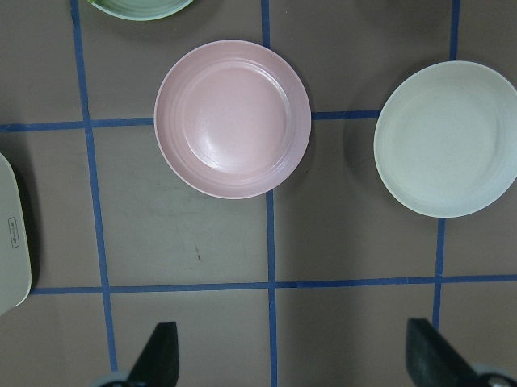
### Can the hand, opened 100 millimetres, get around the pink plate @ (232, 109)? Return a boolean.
False

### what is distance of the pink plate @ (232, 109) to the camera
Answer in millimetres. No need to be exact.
Approximately 501 millimetres.

